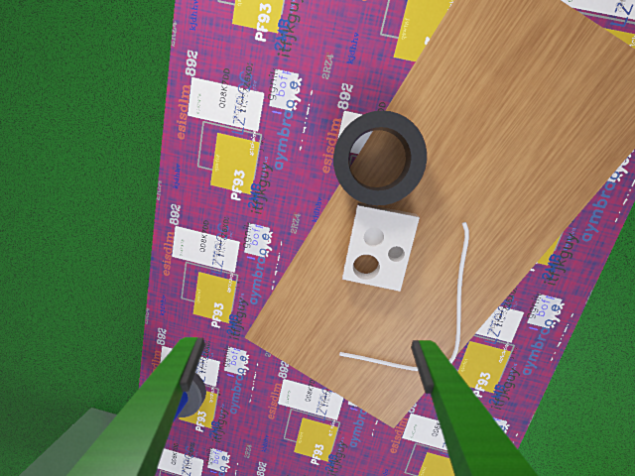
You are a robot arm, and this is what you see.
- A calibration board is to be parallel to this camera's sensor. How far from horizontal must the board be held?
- approx. 15°
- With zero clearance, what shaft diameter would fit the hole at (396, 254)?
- approx. 2.3 cm
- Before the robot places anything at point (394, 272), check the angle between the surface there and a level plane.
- approx. 0°
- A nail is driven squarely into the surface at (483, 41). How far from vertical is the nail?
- approx. 0°
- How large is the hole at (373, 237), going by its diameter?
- approx. 2.7 cm
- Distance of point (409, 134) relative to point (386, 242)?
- approx. 14.2 cm
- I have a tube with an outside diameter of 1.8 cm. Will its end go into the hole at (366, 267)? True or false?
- true
